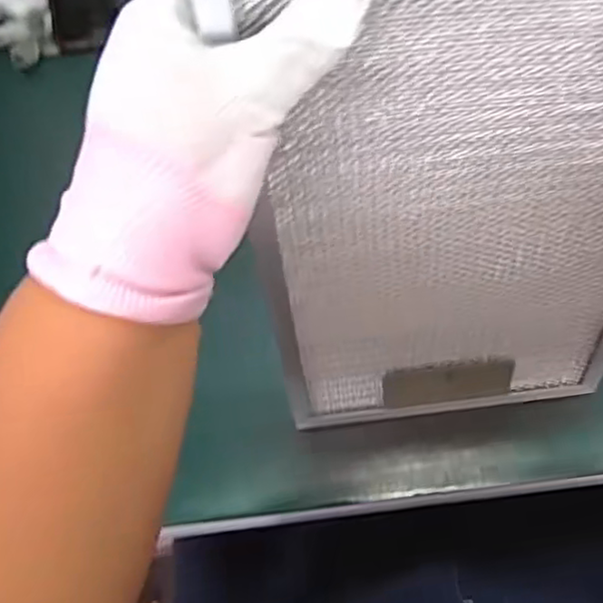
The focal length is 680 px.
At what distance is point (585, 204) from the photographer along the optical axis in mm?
309

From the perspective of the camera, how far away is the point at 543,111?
267 mm

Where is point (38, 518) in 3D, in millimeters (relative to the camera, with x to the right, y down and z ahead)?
(-87, 73, 242)

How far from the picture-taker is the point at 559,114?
0.268 meters

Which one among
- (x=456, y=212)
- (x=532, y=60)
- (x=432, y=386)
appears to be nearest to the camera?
(x=532, y=60)

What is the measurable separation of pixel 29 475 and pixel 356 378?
232 millimetres

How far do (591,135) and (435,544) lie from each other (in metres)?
0.371

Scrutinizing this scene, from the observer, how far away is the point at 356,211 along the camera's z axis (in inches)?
12.04

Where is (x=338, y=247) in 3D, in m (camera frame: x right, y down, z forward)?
(0.019, -0.027, 0.324)

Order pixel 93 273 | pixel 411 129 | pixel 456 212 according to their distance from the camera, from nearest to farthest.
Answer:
1. pixel 93 273
2. pixel 411 129
3. pixel 456 212

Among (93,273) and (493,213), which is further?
(493,213)

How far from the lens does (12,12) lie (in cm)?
69.6

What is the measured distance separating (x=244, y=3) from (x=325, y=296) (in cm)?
17.2

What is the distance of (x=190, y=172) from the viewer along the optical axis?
21.3 cm

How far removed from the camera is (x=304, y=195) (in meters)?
0.296

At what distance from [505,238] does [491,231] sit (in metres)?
0.011

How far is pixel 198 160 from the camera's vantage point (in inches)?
8.35

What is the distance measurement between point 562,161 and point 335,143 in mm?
103

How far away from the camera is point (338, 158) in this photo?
281mm

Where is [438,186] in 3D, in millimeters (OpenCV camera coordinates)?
(63, -52, 297)

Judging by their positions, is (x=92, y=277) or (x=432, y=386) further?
(x=432, y=386)

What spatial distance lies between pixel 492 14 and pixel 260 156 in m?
0.099

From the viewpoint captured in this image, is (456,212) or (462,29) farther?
(456,212)
